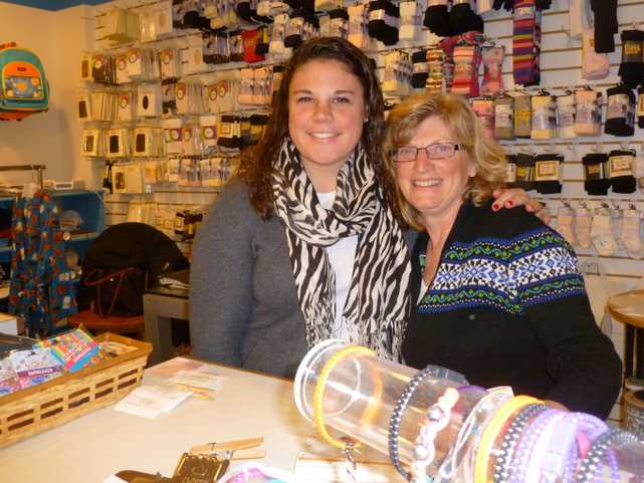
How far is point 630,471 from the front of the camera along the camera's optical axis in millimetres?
443

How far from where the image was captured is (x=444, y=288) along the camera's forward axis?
5.02 ft

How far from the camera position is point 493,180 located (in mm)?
1670

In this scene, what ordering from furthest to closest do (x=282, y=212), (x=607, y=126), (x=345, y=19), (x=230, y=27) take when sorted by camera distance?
(x=230, y=27), (x=345, y=19), (x=607, y=126), (x=282, y=212)

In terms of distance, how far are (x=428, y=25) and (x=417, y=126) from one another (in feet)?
7.48

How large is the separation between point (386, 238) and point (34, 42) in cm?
553

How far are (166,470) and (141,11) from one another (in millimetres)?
5182

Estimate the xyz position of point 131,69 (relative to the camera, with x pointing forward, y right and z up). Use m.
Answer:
(5.30, -1.72, 1.55)

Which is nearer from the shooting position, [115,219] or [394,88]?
[394,88]

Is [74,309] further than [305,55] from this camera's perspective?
Yes

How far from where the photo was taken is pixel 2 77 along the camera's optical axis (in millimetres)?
4878

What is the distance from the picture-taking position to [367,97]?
1866 millimetres

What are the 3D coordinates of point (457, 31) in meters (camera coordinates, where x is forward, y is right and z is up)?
(3.67, 0.85, 1.32)

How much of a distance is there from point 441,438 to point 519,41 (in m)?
3.42

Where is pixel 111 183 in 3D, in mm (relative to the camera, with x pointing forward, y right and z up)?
(5719, -2050, 567)

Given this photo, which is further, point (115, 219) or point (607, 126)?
point (115, 219)

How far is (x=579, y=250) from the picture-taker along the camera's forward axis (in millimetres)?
3587

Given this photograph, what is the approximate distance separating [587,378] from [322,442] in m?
0.53

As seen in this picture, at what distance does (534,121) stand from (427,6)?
39.5 inches

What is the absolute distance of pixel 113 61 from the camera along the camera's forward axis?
5.48 meters

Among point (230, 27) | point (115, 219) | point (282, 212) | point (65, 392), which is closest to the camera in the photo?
point (65, 392)

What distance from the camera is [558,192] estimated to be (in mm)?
3501

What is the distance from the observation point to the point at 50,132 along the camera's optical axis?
6017mm
